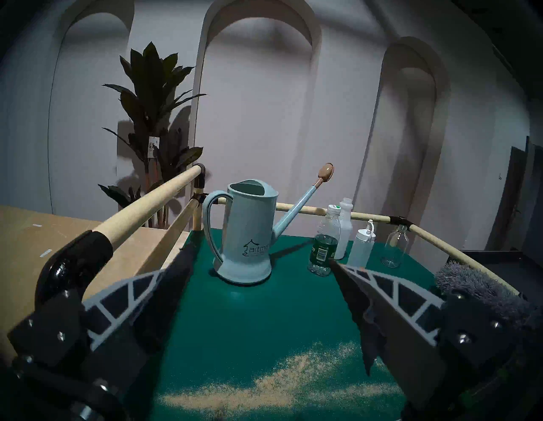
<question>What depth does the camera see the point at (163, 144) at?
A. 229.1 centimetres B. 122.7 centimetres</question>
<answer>B</answer>
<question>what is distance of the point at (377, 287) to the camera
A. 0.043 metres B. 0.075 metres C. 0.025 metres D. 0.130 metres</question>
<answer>B</answer>
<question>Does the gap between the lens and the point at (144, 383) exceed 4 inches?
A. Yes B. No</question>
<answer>A</answer>
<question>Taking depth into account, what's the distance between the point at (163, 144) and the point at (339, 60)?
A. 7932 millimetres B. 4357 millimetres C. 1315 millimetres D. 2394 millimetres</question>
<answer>C</answer>
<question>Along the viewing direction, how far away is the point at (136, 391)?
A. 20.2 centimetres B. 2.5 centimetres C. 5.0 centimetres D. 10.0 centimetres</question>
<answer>A</answer>
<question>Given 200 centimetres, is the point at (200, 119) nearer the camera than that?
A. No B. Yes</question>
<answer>B</answer>
